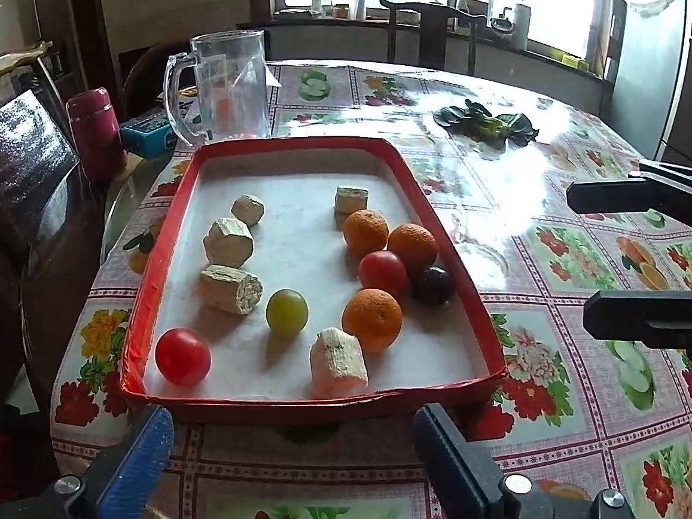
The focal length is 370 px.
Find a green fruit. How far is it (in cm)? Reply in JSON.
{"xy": [285, 313], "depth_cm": 21.0}
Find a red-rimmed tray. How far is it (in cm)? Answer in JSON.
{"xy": [445, 359], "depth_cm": 20.8}
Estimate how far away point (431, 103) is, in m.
0.495
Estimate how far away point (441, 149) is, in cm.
41.5
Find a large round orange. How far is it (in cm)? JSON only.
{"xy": [371, 318], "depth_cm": 19.6}
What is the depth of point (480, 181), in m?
0.361
